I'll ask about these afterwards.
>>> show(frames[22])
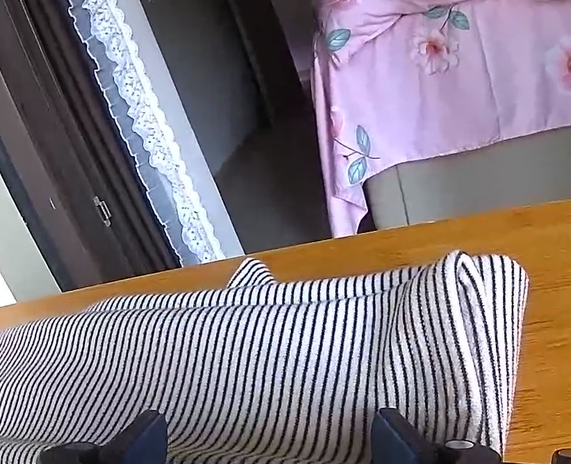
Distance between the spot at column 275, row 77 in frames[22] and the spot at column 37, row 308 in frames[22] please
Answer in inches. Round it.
113 inches
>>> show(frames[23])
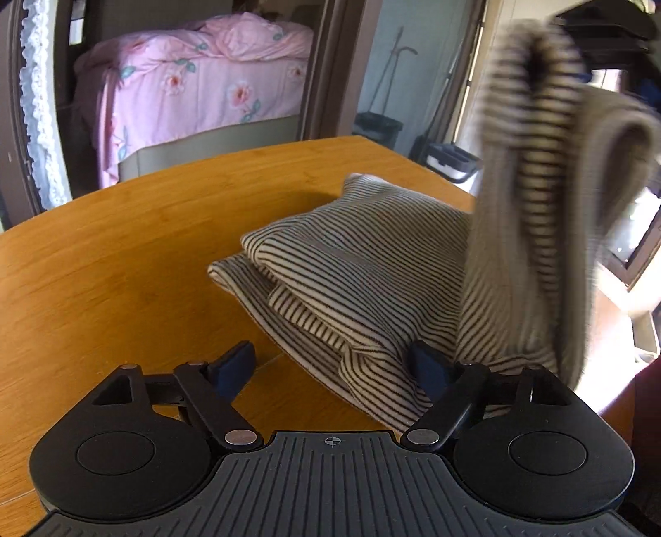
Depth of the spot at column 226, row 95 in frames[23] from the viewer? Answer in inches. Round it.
42 inches
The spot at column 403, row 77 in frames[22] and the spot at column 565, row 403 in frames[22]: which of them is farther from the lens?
the spot at column 403, row 77 in frames[22]
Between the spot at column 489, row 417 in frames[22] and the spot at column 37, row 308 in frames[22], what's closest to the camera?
the spot at column 489, row 417 in frames[22]
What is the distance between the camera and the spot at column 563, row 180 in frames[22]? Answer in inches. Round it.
44 inches
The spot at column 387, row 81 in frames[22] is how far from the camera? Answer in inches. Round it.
42 inches
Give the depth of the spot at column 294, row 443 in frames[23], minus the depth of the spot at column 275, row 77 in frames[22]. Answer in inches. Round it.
-120 inches
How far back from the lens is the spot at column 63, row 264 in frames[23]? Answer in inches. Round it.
7 inches
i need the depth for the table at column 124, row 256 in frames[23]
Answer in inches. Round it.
8 inches
